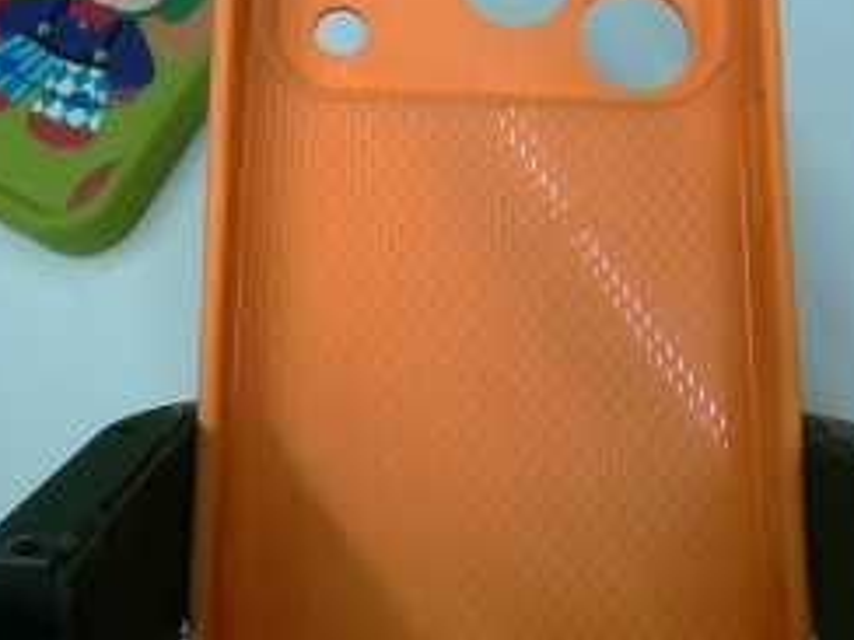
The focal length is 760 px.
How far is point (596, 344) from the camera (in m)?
0.09
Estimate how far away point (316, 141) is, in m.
0.10
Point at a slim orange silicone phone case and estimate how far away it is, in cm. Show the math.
Location: (502, 627)
Opposite edges: (204, 391), (796, 391)
Size in pixels = 796 - 204 = 592 px
Actual size: about 6.6 cm
Depth = focal length * actual size / size in pixels = 760 * 6.6 / 592 = 8.5 cm
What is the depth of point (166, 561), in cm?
7.8
